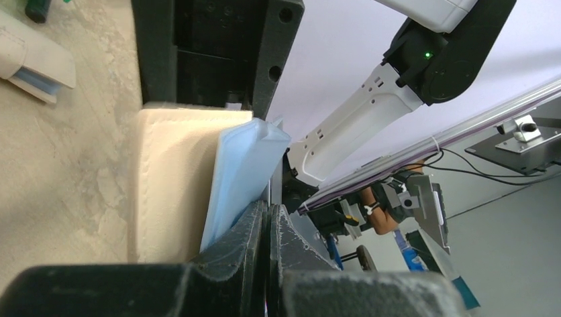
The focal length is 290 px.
How far away does the spot at pixel column 533, row 154 sit from the point where this was shot? Answer in mm. 666 millimetres
Who's farther from the camera here, the spot at pixel column 190, row 68 or the spot at pixel column 35, row 23? The spot at pixel column 35, row 23
What is the distance between the camera and the spot at pixel column 202, row 284? Answer in mm. 39 millimetres
Guess how far the spot at pixel column 245, row 70 is from the lens. Answer in mm. 180 millimetres
Please tell me the depth of the spot at pixel column 178, row 96 as seen from the camera. Answer in mm. 176 millimetres
Distance of the spot at pixel column 310, row 192 from the lens? Answer in mm. 457 millimetres
